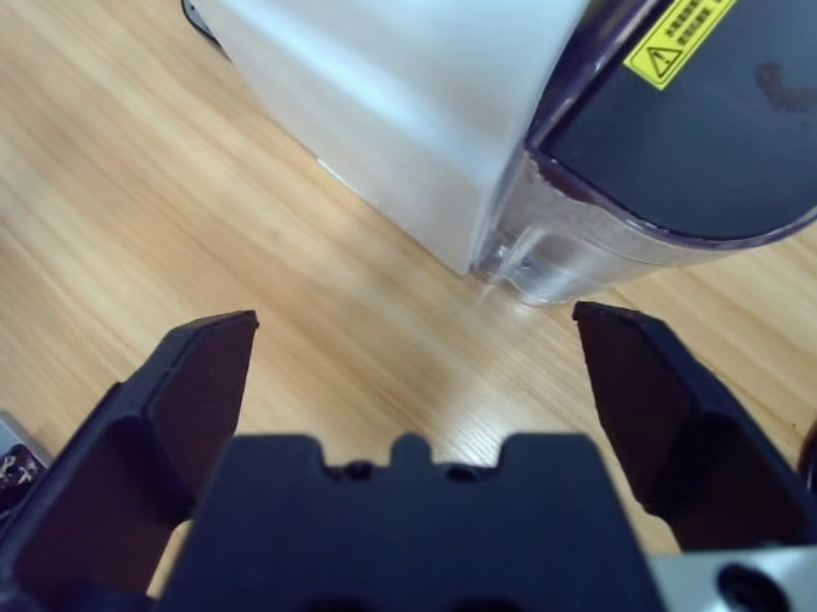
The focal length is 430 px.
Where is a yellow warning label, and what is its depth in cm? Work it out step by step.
Position in the image: (658, 59)
Opposite edges: (674, 2), (709, 31)
Apparent size = √((709 − 674)² + (31 − 2)²) = 45 px
True size ≈ 1.2 cm
Distance = focal length × true size / apparent size = 430 × 1.2 / 45 = 11.5 cm
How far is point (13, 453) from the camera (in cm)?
26.7
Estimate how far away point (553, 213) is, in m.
0.129
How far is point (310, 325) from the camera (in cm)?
28.0
